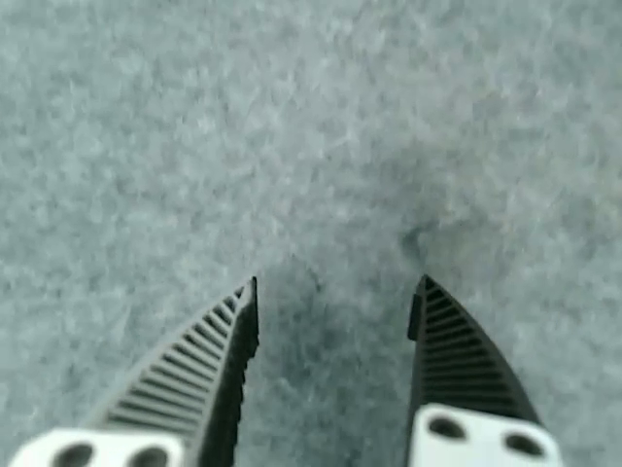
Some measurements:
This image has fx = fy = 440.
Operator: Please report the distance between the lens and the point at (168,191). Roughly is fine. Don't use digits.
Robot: sixteen centimetres
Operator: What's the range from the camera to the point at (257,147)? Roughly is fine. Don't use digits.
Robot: sixteen centimetres
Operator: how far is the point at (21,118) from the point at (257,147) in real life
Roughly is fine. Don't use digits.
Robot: nine centimetres
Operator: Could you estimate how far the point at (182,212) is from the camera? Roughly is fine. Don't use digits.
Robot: sixteen centimetres
